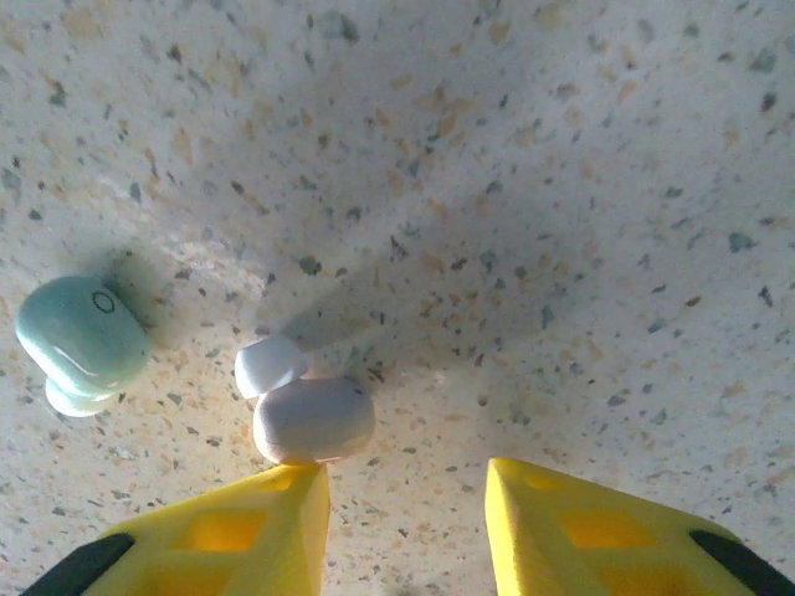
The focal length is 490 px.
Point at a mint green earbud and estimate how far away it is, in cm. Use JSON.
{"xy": [78, 332], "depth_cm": 7.8}
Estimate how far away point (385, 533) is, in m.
0.111
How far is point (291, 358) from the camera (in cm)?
8.9
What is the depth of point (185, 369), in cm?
9.4
